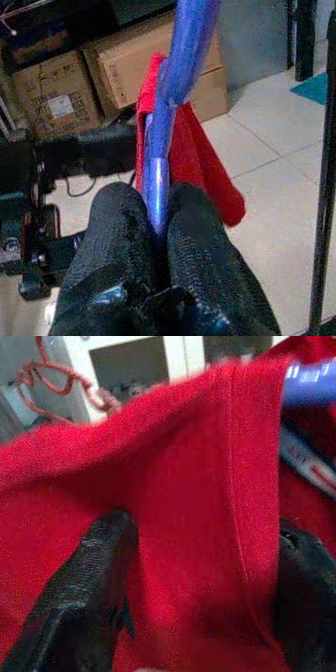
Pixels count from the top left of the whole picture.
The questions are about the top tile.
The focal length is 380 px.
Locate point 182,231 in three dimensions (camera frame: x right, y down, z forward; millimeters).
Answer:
(3, 12, 73)

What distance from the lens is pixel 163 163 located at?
0.083 metres

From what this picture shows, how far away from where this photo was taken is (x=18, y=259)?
5.96 inches

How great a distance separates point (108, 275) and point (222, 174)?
0.371 ft

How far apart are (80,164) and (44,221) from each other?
0.042m

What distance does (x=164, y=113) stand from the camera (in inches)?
2.94

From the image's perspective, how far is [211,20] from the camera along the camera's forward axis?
0.207ft

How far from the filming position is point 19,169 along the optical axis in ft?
0.497

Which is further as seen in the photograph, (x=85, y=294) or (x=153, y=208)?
(x=153, y=208)

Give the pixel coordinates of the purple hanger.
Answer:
[191,31]

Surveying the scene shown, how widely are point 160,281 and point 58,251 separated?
110mm

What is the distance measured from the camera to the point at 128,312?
0.058 metres

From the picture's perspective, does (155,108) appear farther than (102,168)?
No

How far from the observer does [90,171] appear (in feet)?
0.672

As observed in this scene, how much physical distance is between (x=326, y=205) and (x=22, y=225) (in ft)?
1.991

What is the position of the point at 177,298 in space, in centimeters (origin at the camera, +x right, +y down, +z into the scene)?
(0.1, 2.1, 6.2)

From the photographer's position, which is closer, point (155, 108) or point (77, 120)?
point (155, 108)

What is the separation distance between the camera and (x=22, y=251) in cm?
15.1
